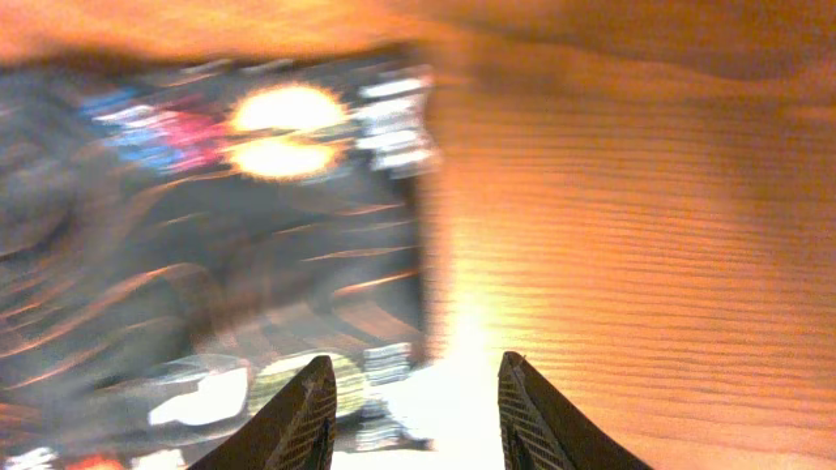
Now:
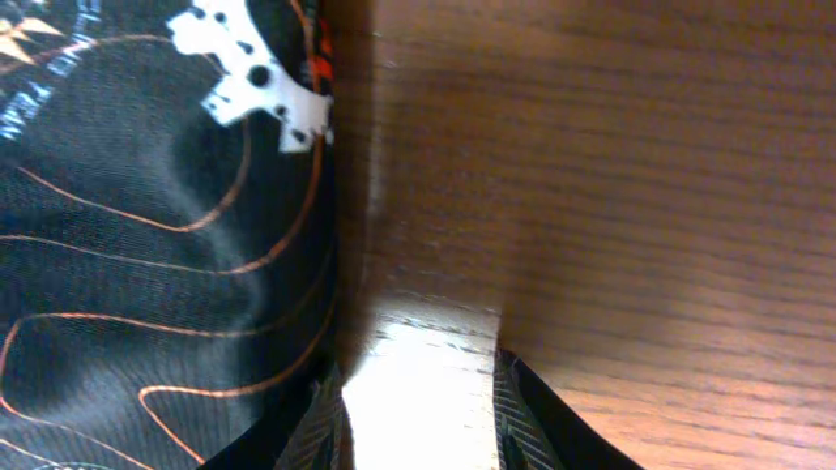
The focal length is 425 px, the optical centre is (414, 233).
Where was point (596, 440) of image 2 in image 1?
on the gripper
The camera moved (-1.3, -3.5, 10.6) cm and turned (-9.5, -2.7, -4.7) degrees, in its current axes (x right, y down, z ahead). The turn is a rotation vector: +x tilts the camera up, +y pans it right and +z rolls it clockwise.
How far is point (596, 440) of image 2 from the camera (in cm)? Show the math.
In image 1: it moves with the camera, so can't triangulate
Depth by eye: about 6.1 cm
